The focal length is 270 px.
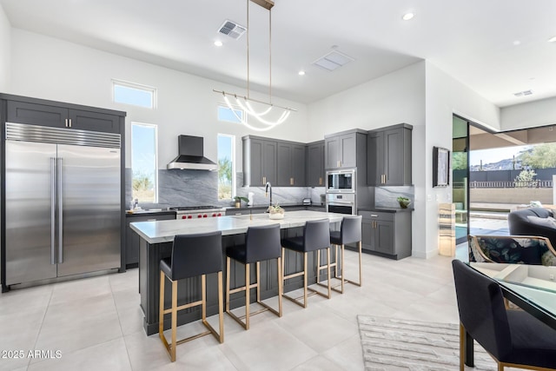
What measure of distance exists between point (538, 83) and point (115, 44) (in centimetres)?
849

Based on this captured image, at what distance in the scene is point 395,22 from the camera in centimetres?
376

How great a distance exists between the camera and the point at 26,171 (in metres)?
3.46

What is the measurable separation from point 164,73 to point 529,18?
5.88m

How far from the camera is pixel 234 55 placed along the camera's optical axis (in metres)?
4.69

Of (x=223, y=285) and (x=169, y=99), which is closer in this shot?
(x=223, y=285)

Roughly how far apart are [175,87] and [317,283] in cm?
452

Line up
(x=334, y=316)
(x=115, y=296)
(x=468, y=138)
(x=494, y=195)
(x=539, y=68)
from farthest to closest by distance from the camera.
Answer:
(x=494, y=195), (x=468, y=138), (x=539, y=68), (x=115, y=296), (x=334, y=316)

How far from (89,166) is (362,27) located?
14.6 ft

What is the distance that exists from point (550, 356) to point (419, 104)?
4.60 meters

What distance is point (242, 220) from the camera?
3260 millimetres

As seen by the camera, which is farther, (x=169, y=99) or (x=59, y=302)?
(x=169, y=99)

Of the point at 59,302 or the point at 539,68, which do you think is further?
the point at 539,68

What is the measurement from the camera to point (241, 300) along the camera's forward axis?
2.95 m

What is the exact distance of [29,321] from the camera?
2617 millimetres

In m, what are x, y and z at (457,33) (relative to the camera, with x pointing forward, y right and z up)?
(4.02, 2.71, 2.30)

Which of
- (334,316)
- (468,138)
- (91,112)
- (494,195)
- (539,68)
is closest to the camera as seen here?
(334,316)

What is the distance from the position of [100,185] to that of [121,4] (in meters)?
2.43

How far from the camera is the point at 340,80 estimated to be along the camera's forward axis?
5863 millimetres

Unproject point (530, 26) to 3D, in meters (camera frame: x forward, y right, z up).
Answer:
(3.86, 3.66, 2.30)

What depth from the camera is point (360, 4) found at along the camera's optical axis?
134 inches

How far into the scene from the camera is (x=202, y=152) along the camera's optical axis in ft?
17.7

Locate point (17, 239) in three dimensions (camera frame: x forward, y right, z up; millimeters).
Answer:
(3416, -3338, -691)
